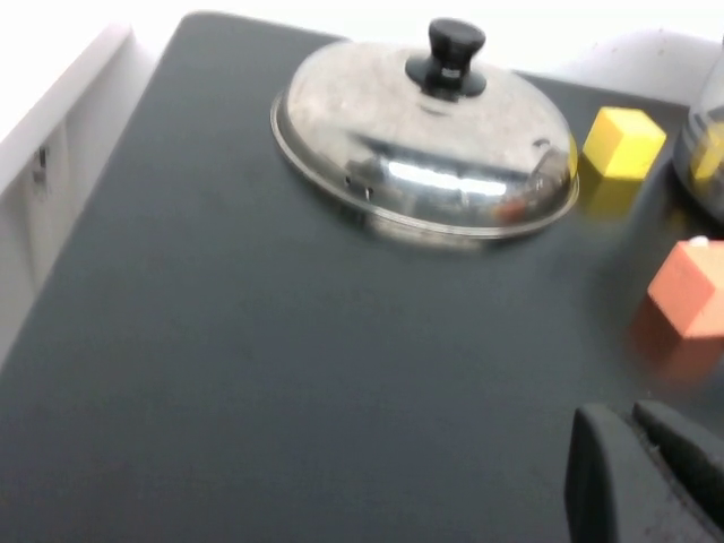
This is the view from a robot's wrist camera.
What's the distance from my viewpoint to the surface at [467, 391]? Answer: I'd estimate 30.9 centimeters.
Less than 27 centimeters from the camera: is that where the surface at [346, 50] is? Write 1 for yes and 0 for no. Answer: 0
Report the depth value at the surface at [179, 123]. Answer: I'd say 44.4 centimeters.
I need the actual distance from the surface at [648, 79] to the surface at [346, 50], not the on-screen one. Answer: I'd say 35.2 centimeters.
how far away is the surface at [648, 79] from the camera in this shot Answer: Estimated at 67.9 centimeters.
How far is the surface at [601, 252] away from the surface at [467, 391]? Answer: The distance is about 16.5 centimeters.
